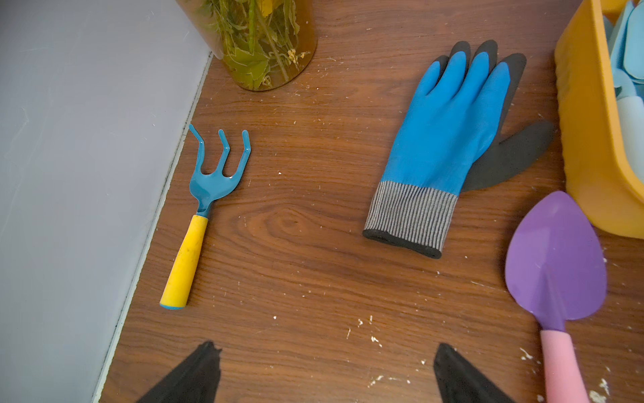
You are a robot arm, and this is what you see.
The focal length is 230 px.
Operator: The glove at pixel (450, 129): how wide?
Robot: The breadth of the glove at pixel (450, 129) is about 83 millimeters.
Operator: Which is nearer to the camera, would you say: the glove at pixel (450, 129) or the shovel at pixel (555, 266)?
Robot: Of the glove at pixel (450, 129) and the shovel at pixel (555, 266), nearest the camera position is the shovel.
Operator: What's the spatial distance between the glove at pixel (450, 129) and the shovel at pixel (555, 266)?
Robot: A string stretched from the glove at pixel (450, 129) to the shovel at pixel (555, 266) would measure 151 millimeters.
